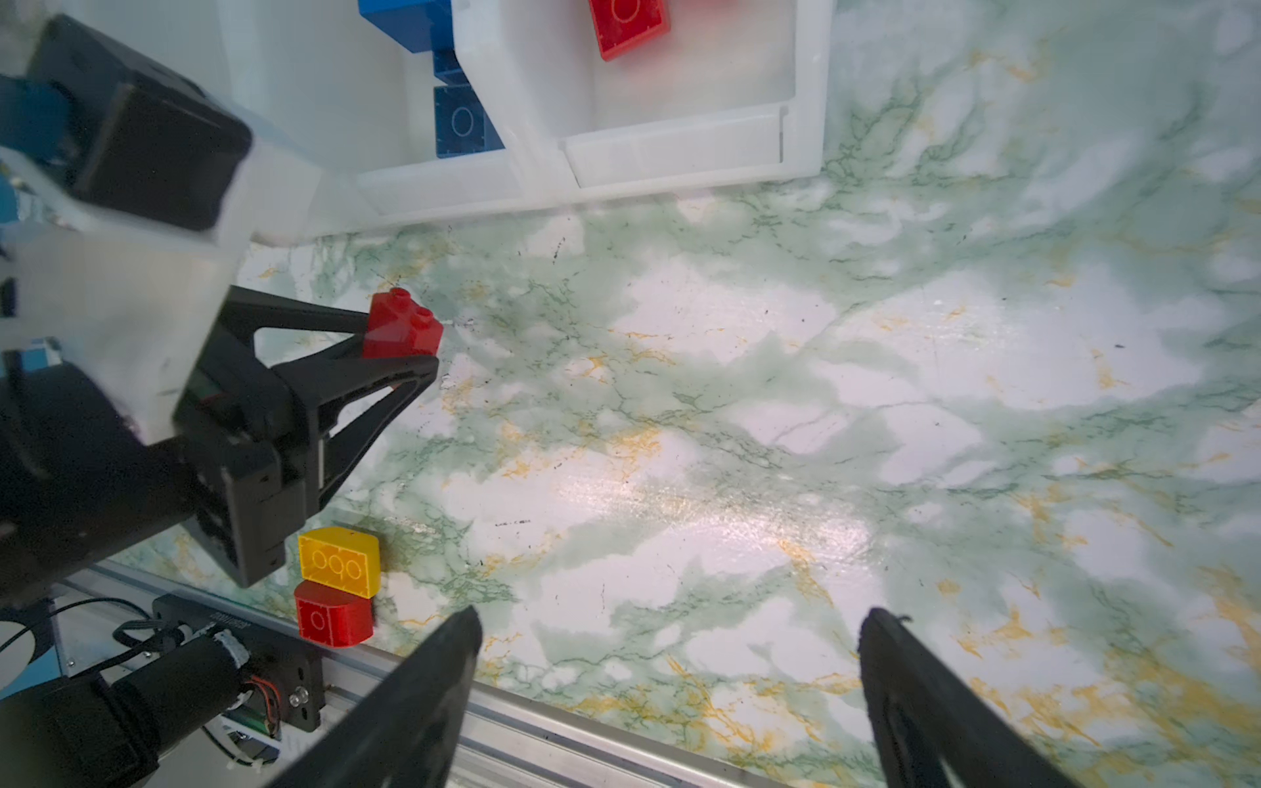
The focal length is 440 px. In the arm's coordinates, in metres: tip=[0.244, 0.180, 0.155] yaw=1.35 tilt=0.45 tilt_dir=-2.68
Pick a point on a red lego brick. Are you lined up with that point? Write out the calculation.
Red lego brick: pixel (335, 614)
Going straight down, the gripper lands at: (739, 452)
Error right in the picture ≈ -0.285 m
Error up in the picture ≈ -0.132 m
Picture right, in the arm's axes = (cos(yaw), sin(yaw)) = (cos(1.35), sin(1.35)) = (0.219, 0.976)
Picture up, in the arm's axes = (-sin(yaw), cos(yaw)) = (-0.976, 0.219)
Move = error right × picture right + error up × picture up = -0.285 × (0.219, 0.976) + (-0.132) × (-0.976, 0.219) = (0.066, -0.307) m
Target = tip + move = (0.244, 0.180) + (0.066, -0.307) = (0.310, -0.127) m
Length of the move = √(0.066² + (-0.307)²) = 0.314 m
Lined up (within 0.02 m)? 0.314 ≥ 0.02, so no
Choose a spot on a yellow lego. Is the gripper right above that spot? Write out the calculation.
Yellow lego: pixel (339, 553)
Going straight down, the gripper lands at: (739, 452)
Error right in the picture ≈ -0.275 m
Error up in the picture ≈ -0.086 m
Picture right, in the arm's axes = (cos(yaw), sin(yaw)) = (cos(1.35), sin(1.35)) = (0.219, 0.976)
Picture up, in the arm's axes = (-sin(yaw), cos(yaw)) = (-0.976, 0.219)
Move = error right × picture right + error up × picture up = -0.275 × (0.219, 0.976) + (-0.086) × (-0.976, 0.219) = (0.024, -0.287) m
Target = tip + move = (0.244, 0.180) + (0.024, -0.287) = (0.268, -0.107) m
Length of the move = √(0.024² + (-0.287)²) = 0.288 m
Lined up (within 0.02 m)? 0.288 ≥ 0.02, so no
